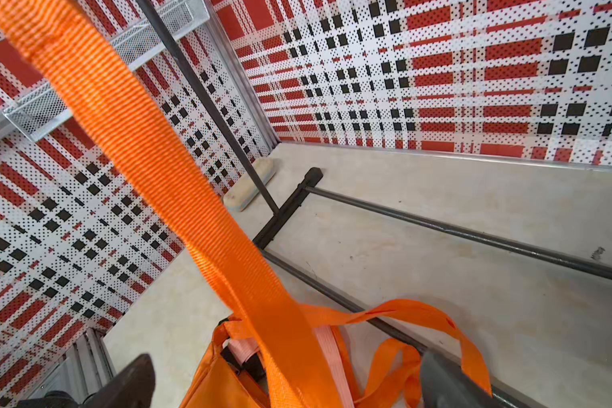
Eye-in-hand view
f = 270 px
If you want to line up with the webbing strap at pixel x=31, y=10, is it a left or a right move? left
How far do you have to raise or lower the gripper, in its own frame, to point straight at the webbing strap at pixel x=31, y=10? up: 10.3 cm
